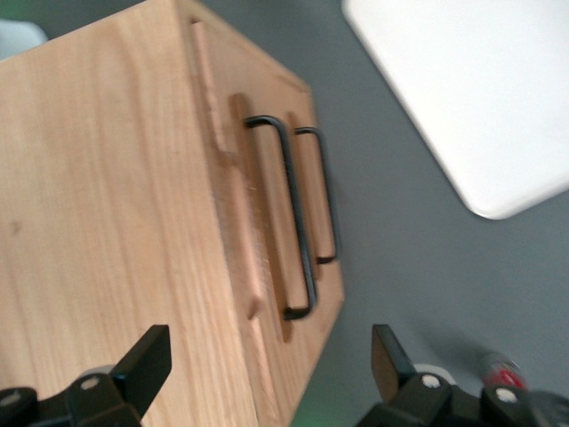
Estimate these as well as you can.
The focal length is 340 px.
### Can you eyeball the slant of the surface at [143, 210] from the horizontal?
Around 2°.

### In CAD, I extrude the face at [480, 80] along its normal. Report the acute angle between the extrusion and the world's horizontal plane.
Around 89°.

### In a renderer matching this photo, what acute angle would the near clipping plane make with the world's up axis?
Around 68°.

